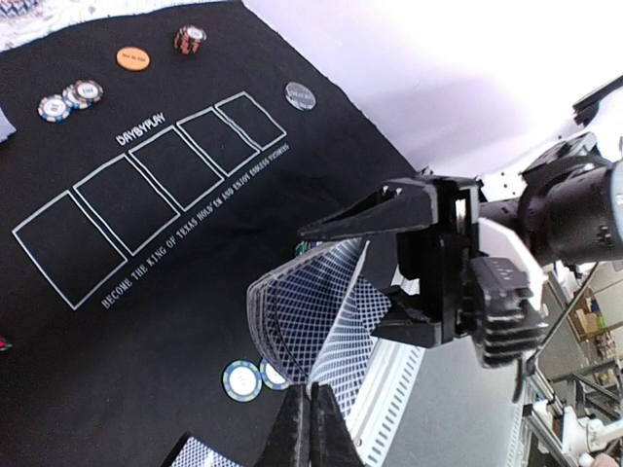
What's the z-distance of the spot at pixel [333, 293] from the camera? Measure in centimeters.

15.7 centimeters

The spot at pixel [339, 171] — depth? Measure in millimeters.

519 millimeters

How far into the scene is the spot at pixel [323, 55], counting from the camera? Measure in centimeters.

70.6 centimeters

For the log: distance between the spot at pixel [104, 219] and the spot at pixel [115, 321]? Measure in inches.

3.9 inches

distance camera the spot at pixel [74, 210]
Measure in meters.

0.262 meters

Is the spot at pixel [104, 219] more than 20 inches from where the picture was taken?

nope

